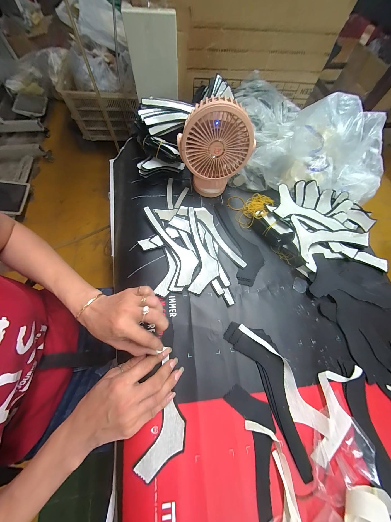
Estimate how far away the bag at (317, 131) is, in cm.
41.4
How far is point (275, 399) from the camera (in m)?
0.26
